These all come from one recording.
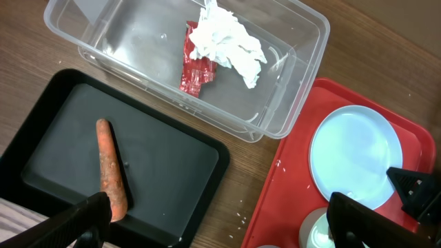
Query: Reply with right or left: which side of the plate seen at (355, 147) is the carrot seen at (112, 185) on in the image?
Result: left
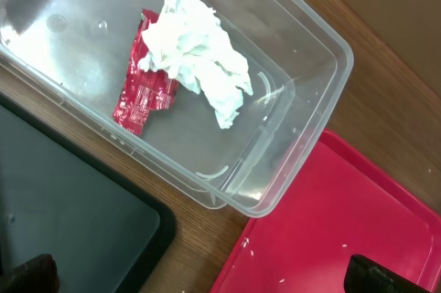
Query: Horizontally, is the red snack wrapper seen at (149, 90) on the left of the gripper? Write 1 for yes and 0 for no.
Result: 1
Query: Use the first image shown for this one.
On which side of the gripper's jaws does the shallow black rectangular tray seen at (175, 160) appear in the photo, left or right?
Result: left
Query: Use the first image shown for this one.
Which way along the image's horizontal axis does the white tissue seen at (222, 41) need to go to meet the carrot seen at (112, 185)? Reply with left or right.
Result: left
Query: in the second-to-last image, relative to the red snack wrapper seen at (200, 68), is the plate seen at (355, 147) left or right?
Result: right
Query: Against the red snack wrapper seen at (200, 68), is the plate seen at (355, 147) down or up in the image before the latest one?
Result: down
